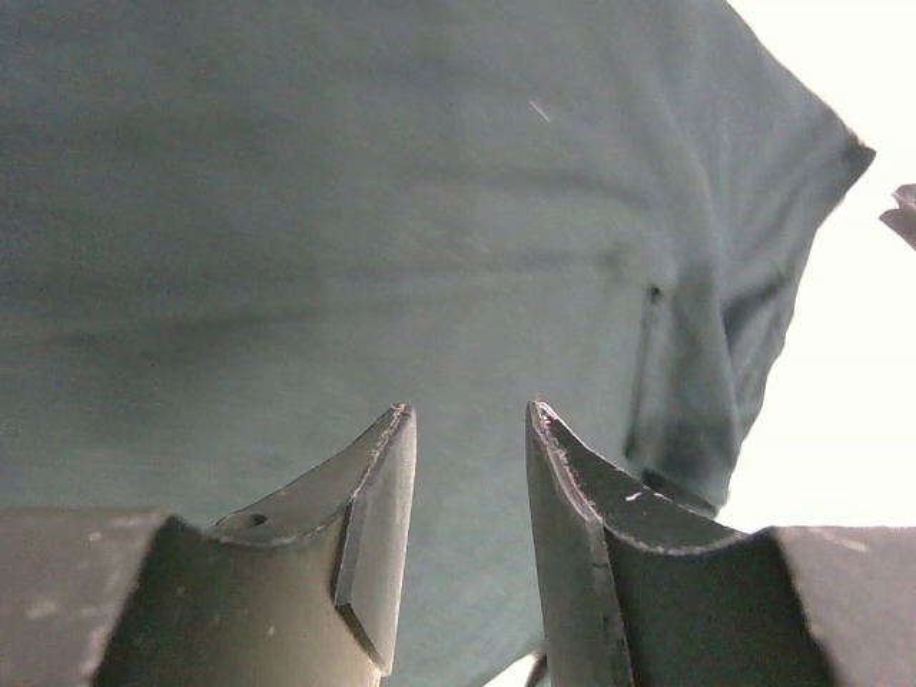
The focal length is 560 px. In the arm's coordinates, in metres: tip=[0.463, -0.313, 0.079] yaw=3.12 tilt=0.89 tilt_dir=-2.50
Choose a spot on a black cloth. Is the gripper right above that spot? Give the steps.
Black cloth: at (291, 218)
Spot straight below the gripper: (357, 360)
Gap right in the picture ≈ -0.019 m
Gap up in the picture ≈ 0.050 m
Picture right, in the arm's axes = (cos(yaw), sin(yaw)) = (cos(3.12), sin(3.12)) = (-1.000, 0.022)
Picture up, in the arm's axes = (-sin(yaw), cos(yaw)) = (-0.022, -1.000)
Move = gap right * picture right + gap up * picture up = -0.019 * (-1.000, 0.022) + 0.050 * (-0.022, -1.000) = (0.018, -0.050) m
Target = tip + move = (0.463, -0.313) + (0.018, -0.050) = (0.481, -0.363) m
Length of the move = sqrt(0.018^2 + (-0.050)^2) = 0.053 m
Lined up (within 0.02 m)? 0.053 >= 0.02, so no
